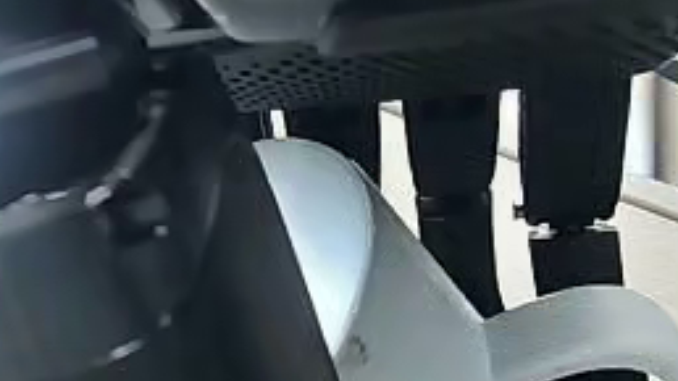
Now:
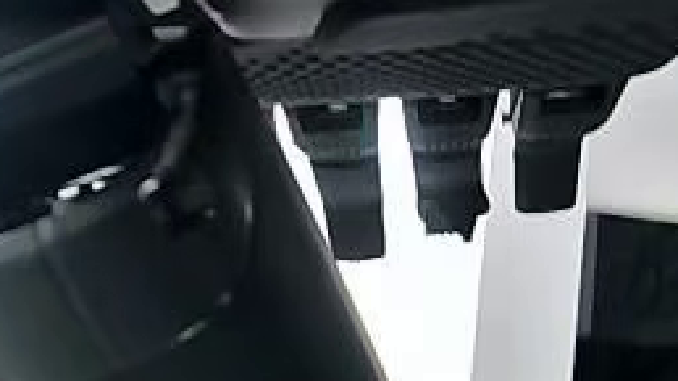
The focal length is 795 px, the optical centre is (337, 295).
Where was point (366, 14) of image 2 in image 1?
on the gripper
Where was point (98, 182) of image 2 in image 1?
moved
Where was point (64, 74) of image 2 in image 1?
on the gripper
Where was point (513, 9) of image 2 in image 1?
on the gripper
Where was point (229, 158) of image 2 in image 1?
on the gripper
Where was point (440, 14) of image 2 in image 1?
on the gripper
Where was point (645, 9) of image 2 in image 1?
on the gripper
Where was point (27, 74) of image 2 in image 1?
on the gripper
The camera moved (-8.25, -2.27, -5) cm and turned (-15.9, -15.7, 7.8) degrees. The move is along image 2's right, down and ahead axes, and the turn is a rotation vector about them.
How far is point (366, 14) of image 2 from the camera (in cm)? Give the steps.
Match in image 1: it moves with the camera, so can't triangulate
Depth ~ 6.3 cm
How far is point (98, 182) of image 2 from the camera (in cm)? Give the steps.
Match in image 1: it moved, so can't triangulate
Depth ~ 6.4 cm
